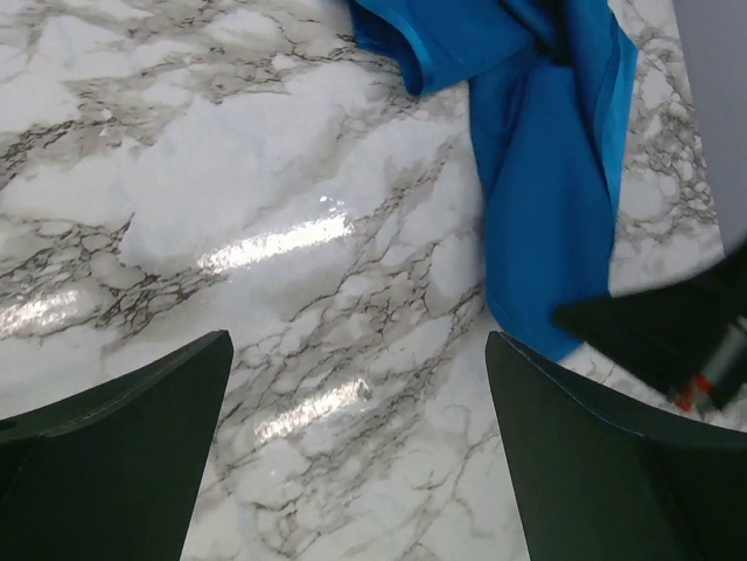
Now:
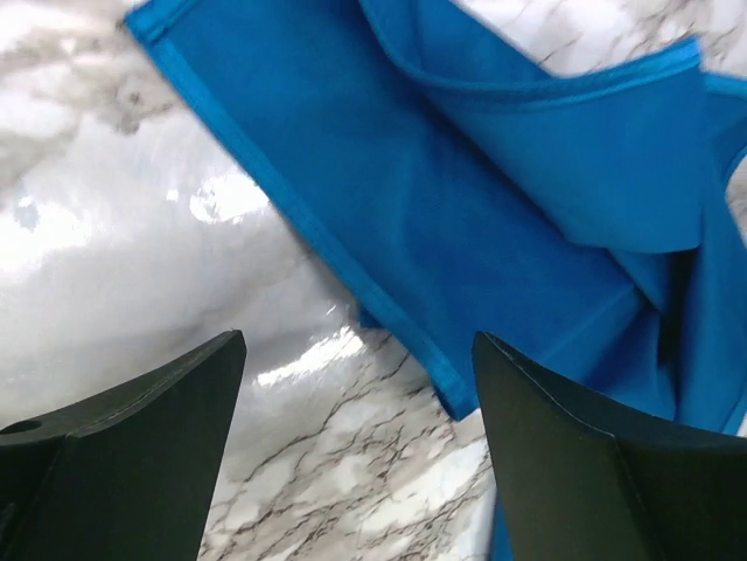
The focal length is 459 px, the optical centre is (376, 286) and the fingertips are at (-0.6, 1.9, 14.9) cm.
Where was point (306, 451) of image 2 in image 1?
[327, 306]
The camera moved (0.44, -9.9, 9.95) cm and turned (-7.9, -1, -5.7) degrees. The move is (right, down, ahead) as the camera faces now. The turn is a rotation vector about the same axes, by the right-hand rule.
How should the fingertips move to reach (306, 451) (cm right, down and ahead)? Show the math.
Match in image 1: (327, 306)
Lens distortion: small
Corrected for the turn = (327, 306) rotated by (7.9, 1, 5.7) degrees = (336, 238)
Disparity in y = 238 - 451 = -213 px
Pixels from centre = 238 - 286 = -48 px
Depth = (focal length · move down - pixels from centre · move ahead) / disparity = (459 · (-9.9) - (-48) · 9.95) / (-213) = (-4544.1 - (-477.6)) / (-213) = -4066.5 / (-213) = 19.1 cm
Right of the camera = (x - centre x) · depth / focal length = (306 - 376) · 19.1 / 459 = -2.9 cm
Down from the camera = (y - centre y) · depth / focal length = (451 - 286) · 19.1 / 459 = 6.9 cm
From the fingertips = (right, down, depth) - fingertips = (-2.9, 6.9, 19.1) - (-0.6, 1.9, 14.9) = (-2.3, 5.0, 4.2) cm
If I closed now, would that point be between the fingertips? no
